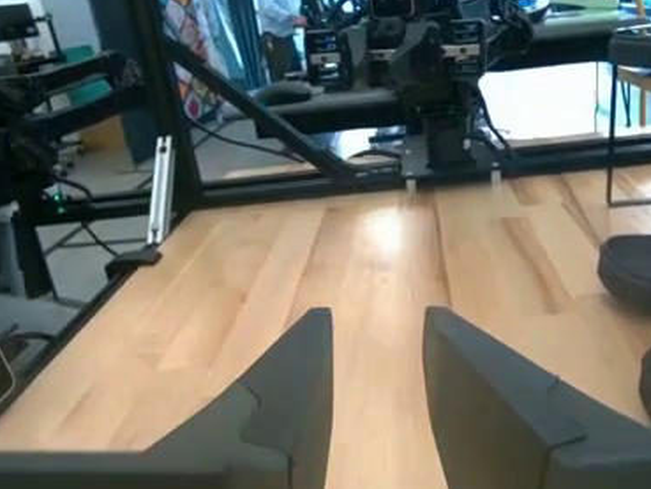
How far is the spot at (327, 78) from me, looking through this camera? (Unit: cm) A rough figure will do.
Somewhere near 61 cm.

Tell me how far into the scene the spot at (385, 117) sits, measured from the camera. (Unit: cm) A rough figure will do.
106 cm from the camera.

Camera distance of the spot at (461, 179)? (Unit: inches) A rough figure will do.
Its depth is about 29 in.

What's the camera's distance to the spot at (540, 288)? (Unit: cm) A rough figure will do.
Roughly 47 cm from the viewpoint.

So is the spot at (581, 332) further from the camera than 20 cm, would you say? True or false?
True

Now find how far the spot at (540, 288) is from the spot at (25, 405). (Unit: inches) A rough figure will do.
Best guess: 16 in.

